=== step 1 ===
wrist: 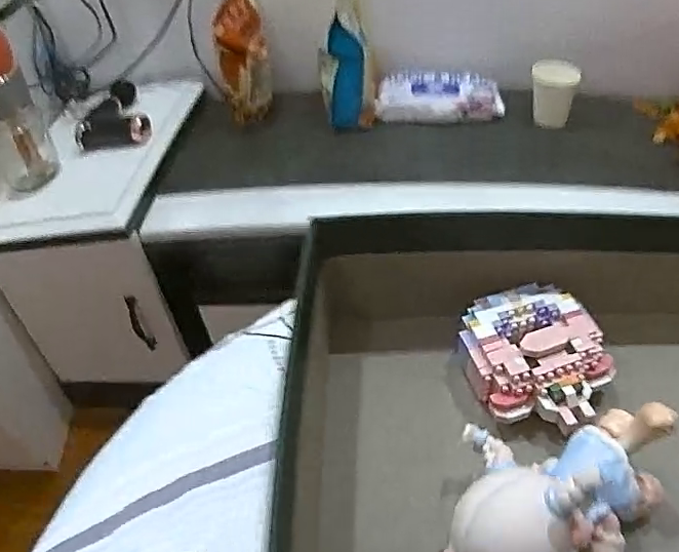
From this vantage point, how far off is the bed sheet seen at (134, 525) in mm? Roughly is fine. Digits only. 215
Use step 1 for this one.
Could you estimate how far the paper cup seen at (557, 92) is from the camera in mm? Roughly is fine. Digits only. 891
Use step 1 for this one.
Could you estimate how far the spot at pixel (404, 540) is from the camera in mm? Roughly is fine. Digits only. 197
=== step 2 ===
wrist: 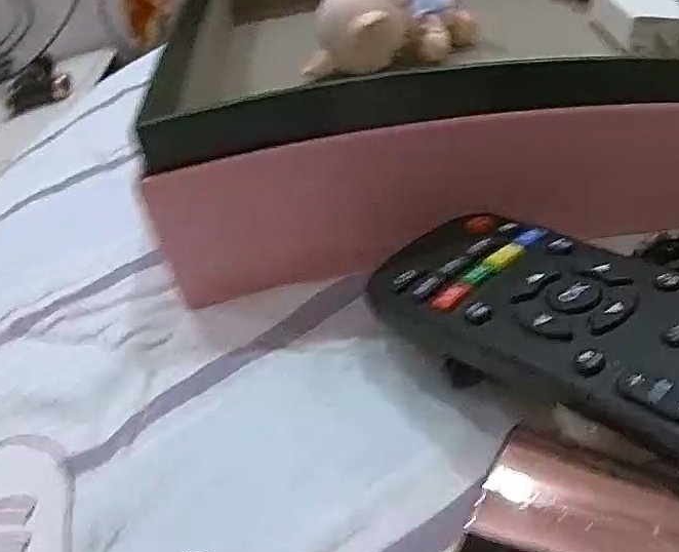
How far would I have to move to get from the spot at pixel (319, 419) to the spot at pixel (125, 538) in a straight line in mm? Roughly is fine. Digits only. 54
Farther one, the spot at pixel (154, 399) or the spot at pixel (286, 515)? spot at pixel (154, 399)
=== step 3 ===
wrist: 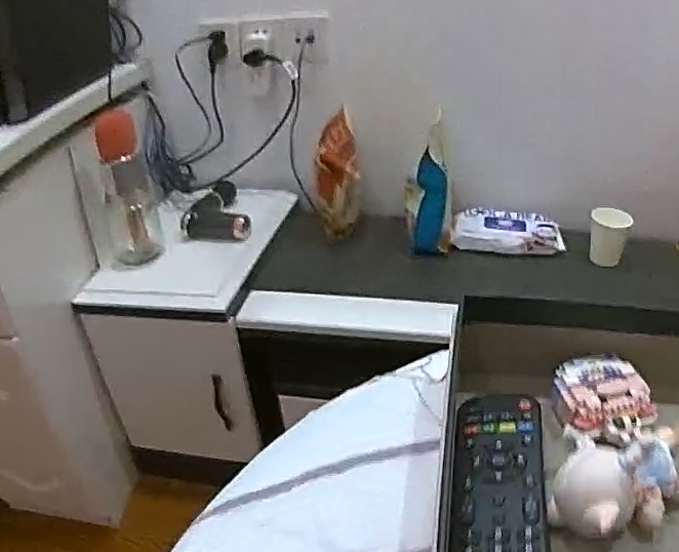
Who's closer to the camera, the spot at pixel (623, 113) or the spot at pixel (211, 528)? spot at pixel (211, 528)
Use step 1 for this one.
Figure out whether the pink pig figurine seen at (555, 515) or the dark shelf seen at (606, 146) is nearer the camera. pink pig figurine
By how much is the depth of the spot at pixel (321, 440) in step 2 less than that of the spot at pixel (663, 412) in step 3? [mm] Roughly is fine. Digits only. 177
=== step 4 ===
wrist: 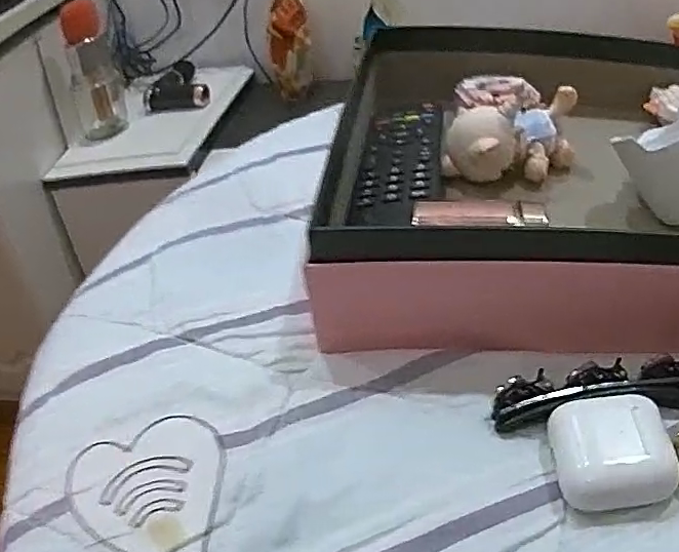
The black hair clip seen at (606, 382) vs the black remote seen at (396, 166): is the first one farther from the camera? no
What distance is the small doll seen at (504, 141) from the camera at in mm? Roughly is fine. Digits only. 309
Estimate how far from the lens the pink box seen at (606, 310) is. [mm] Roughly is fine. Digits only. 225
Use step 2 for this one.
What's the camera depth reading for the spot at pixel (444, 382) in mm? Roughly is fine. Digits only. 149
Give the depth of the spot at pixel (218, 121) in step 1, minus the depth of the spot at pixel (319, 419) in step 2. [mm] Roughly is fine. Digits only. 884
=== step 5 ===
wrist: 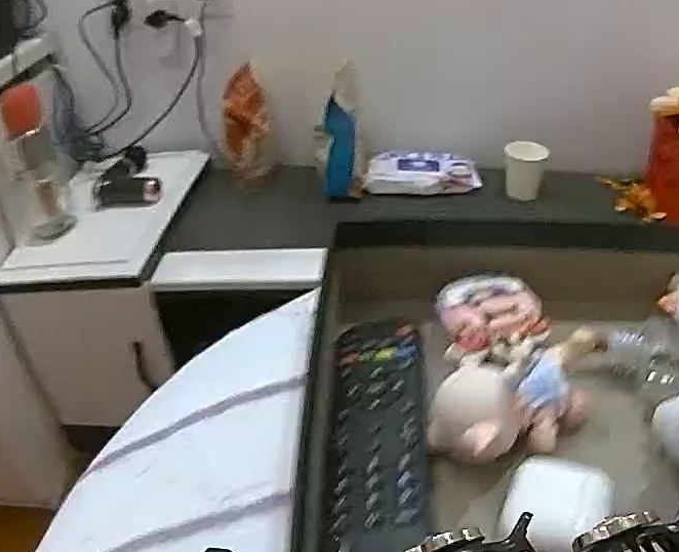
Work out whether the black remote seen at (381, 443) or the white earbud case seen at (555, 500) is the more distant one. black remote
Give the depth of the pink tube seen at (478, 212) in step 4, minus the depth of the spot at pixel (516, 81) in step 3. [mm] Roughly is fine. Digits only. -811
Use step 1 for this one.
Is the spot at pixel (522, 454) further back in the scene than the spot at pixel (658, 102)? no
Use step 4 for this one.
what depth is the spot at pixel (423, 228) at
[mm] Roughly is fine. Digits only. 219
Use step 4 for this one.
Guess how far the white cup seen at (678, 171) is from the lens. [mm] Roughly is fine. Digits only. 271
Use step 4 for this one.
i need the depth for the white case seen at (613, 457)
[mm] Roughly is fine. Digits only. 185
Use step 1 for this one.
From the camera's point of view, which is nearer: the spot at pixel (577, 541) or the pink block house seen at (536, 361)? spot at pixel (577, 541)
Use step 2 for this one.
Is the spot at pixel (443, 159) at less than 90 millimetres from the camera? no
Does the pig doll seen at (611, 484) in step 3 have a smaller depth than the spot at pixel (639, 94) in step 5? yes
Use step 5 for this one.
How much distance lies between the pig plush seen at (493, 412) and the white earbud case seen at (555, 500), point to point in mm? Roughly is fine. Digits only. 43
